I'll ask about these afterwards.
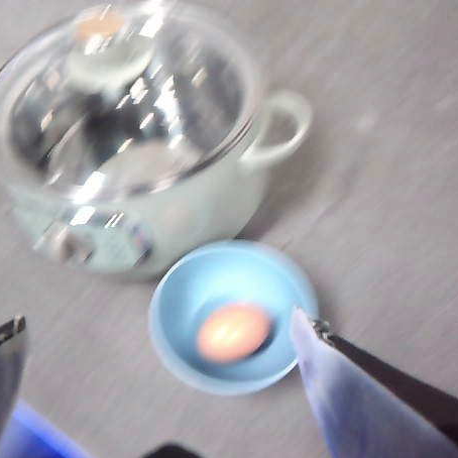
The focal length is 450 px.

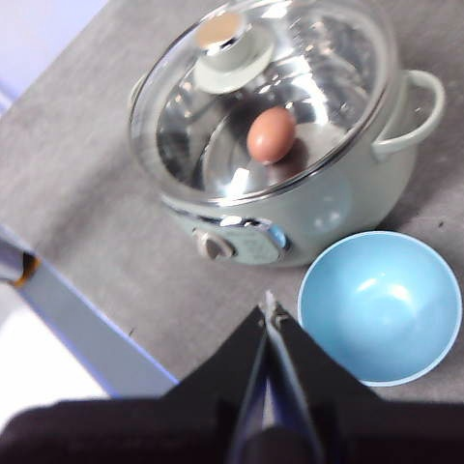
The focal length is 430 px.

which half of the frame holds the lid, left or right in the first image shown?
left
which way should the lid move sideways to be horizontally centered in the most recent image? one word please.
left
